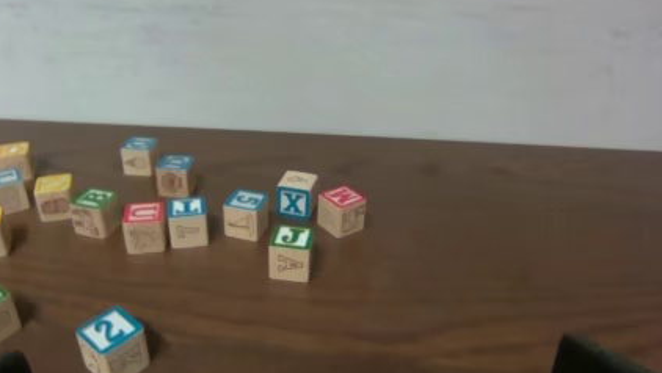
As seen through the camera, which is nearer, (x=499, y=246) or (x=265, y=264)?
(x=265, y=264)

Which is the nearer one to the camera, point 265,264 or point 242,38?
point 265,264

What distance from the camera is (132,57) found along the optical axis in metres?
0.58

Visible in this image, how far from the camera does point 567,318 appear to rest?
1.187ft

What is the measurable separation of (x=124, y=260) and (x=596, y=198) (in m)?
0.44

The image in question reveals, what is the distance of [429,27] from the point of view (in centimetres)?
56.5

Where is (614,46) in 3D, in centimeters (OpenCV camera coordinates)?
(29.8, -14.8, 57.3)

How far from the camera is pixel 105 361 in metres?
0.27

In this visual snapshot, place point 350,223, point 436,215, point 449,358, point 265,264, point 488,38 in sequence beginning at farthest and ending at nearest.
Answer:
point 488,38 > point 436,215 > point 350,223 > point 265,264 > point 449,358

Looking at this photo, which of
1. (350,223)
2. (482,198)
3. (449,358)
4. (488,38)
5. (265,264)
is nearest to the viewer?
(449,358)

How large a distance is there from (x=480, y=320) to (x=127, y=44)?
48.0cm

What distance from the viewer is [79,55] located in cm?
58.4

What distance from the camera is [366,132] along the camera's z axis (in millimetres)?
623

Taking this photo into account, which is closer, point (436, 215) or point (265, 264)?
point (265, 264)

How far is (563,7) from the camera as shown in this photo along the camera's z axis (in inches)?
21.82

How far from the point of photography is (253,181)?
0.51 m

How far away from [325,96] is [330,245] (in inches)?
9.38

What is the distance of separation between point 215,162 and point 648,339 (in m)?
0.41

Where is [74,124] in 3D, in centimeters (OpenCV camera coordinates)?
(-32.3, -7.8, 61.5)

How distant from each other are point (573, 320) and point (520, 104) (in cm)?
30.9

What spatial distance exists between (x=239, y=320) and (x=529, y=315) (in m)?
0.20

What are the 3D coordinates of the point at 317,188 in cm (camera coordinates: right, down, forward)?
(-1.3, 0.2, 45.7)

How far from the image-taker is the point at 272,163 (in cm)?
54.8
